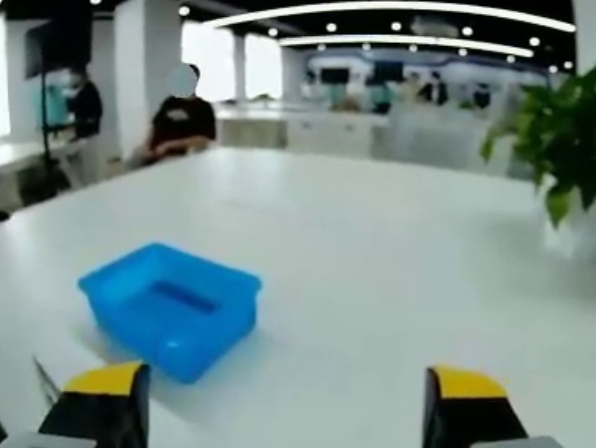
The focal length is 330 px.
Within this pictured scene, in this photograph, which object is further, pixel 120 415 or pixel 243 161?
pixel 243 161

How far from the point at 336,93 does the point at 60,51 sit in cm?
439.7

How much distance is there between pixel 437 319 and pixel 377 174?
655 mm

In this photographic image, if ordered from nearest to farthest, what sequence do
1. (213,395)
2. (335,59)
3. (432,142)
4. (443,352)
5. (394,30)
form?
(213,395) < (443,352) < (432,142) < (394,30) < (335,59)

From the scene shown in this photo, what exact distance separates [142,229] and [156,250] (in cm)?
20.7

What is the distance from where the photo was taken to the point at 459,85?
4.360 meters

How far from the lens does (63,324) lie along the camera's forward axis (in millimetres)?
301

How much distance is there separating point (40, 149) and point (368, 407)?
2502mm

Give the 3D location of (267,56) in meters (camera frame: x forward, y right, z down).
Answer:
(5.114, -0.502, -2.824)

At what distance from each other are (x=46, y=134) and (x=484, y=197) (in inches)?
83.17

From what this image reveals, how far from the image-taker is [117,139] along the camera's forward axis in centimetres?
406.9

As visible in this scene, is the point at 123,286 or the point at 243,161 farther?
the point at 243,161

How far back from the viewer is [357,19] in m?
4.602

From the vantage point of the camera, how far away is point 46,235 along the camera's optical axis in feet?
1.676

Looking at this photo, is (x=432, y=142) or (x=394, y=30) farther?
(x=394, y=30)

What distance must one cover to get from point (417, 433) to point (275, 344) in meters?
0.159

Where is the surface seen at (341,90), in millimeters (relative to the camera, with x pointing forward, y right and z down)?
(5058, 714, -2137)

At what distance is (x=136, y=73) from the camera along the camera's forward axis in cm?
331.1

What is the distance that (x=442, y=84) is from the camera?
4.469 metres

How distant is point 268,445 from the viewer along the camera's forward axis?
0.204m

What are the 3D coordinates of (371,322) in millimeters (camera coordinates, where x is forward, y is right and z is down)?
(343, 79, 106)

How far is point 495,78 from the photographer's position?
161.02 inches

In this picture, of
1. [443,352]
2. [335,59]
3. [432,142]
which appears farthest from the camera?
[335,59]
